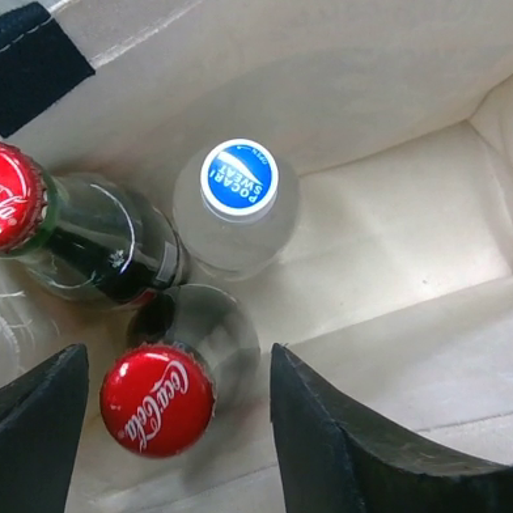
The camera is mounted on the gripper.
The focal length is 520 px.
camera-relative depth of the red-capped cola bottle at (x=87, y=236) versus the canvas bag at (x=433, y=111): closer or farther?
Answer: closer
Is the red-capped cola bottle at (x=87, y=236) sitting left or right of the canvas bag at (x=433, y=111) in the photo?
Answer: left
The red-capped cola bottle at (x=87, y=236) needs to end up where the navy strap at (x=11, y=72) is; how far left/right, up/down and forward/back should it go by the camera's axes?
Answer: 0.018 m left, 0.047 m up and 0.023 m back
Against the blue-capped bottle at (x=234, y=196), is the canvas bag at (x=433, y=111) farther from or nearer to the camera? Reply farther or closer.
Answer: farther
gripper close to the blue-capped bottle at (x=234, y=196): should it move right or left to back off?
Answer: left
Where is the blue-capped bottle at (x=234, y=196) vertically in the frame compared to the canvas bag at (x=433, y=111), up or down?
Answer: down
